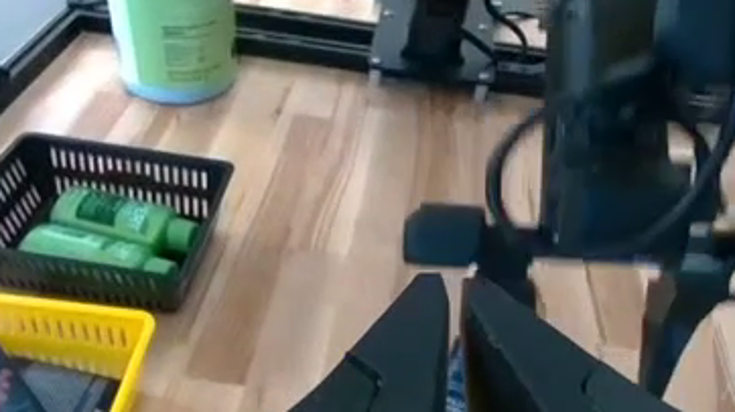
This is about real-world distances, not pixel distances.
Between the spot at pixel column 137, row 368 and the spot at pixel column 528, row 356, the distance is 12.1in.
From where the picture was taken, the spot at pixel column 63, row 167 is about 19.1in away.
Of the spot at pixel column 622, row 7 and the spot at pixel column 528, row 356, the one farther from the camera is the spot at pixel column 622, row 7.
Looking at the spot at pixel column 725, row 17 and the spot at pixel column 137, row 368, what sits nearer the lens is the spot at pixel column 725, row 17.
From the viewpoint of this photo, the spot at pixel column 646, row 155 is 10.5in away.
